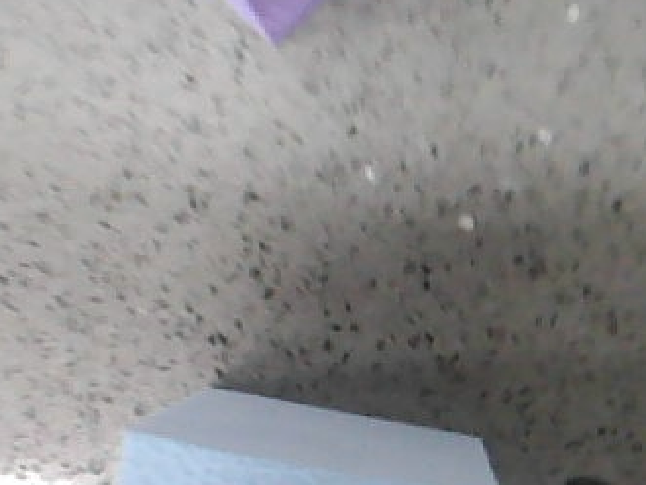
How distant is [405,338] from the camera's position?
20.7 cm

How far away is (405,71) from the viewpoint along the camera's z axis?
0.688 ft

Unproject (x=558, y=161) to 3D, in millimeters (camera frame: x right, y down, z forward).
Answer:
(48, -16, 206)

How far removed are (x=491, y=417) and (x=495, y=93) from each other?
67 mm

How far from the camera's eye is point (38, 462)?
213mm

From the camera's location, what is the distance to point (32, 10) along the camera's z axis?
0.218 meters

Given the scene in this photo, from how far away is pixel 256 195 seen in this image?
21.2 centimetres

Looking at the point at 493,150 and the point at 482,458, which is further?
the point at 493,150

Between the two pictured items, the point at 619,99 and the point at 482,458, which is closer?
the point at 482,458

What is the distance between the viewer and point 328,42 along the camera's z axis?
211 millimetres

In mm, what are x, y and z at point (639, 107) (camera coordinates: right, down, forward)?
(63, -27, 205)

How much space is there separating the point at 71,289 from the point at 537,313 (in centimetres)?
10.1

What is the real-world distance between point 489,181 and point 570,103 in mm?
22

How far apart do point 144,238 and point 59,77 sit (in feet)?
0.136

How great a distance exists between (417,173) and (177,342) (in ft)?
0.209

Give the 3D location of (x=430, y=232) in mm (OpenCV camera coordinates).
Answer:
(23, -2, 208)

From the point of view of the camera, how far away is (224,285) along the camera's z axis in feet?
0.694

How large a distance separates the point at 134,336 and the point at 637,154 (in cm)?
11.2

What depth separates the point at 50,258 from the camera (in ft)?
0.706

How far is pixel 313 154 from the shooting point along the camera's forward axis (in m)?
0.211

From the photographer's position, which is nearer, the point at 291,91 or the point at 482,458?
the point at 482,458
